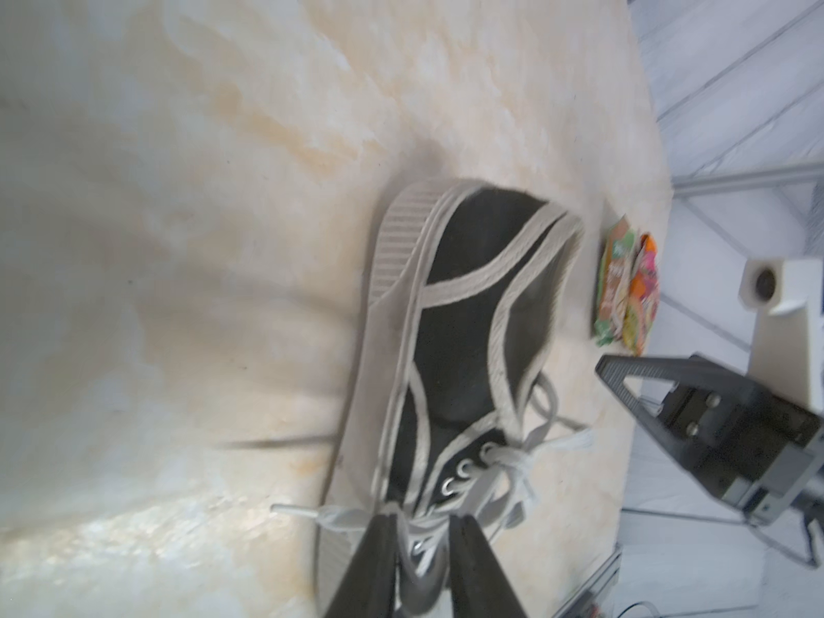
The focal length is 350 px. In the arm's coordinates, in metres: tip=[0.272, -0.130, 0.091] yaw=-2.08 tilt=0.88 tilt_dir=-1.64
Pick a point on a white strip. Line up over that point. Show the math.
White strip: pixel (450, 290)
Going straight down, the gripper lands at: (279, 438)
Gap right in the image ≈ 0.043 m
Gap up in the image ≈ 0.057 m
Image right, in the arm's axes = (cos(yaw), sin(yaw)) = (cos(-2.08), sin(-2.08)) = (-0.487, -0.873)
Image up, in the arm's axes = (-sin(yaw), cos(yaw)) = (0.873, -0.487)
Move = gap right × image right + gap up × image up = 0.043 × (-0.487, -0.873) + 0.057 × (0.873, -0.487) = (0.029, -0.065) m
Target = tip + move = (0.272, -0.130) + (0.029, -0.065) = (0.301, -0.195) m
Length of the move = √(0.029² + (-0.065)²) = 0.071 m
Already lined up (within 0.02 m)? 0.071 ≥ 0.02, so no
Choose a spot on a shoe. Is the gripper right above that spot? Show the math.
Shoe: pixel (475, 250)
Going straight down, the gripper lands at: (279, 438)
Gap right in the image ≈ 0.054 m
Gap up in the image ≈ 0.072 m
Image right, in the arm's axes = (cos(yaw), sin(yaw)) = (cos(-2.08), sin(-2.08)) = (-0.487, -0.873)
Image up, in the arm's axes = (-sin(yaw), cos(yaw)) = (0.873, -0.487)
Move = gap right × image right + gap up × image up = 0.054 × (-0.487, -0.873) + 0.072 × (0.873, -0.487) = (0.037, -0.082) m
Target = tip + move = (0.272, -0.130) + (0.037, -0.082) = (0.309, -0.212) m
Length of the move = √(0.037² + (-0.082)²) = 0.090 m
Lined up (within 0.02 m)? 0.090 ≥ 0.02, so no
